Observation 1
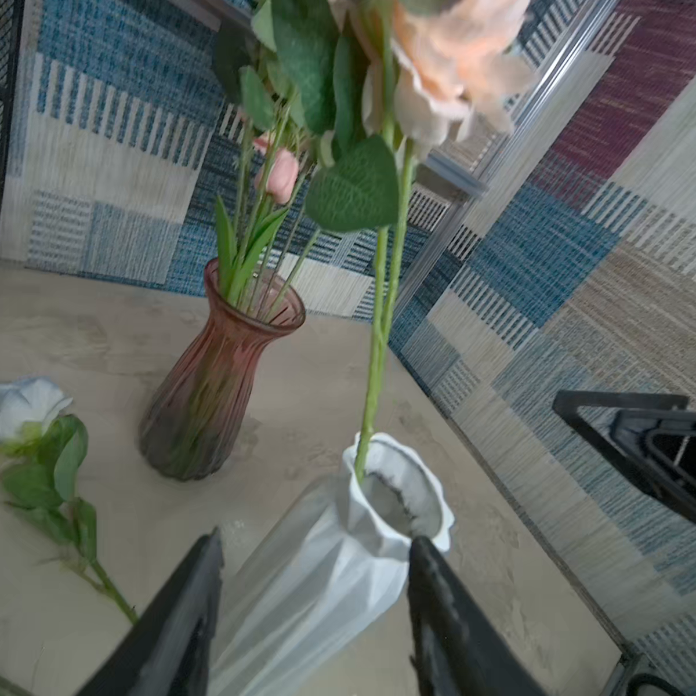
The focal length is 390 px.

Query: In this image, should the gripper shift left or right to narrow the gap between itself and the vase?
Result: left
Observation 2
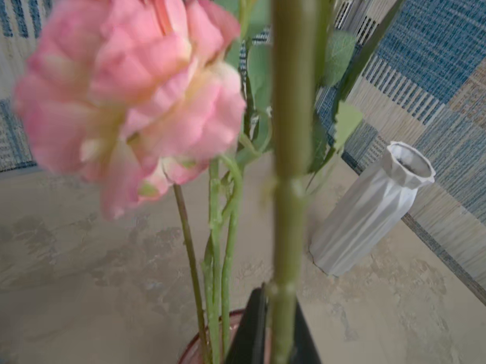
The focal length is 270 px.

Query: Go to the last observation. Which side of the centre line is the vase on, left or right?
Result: right
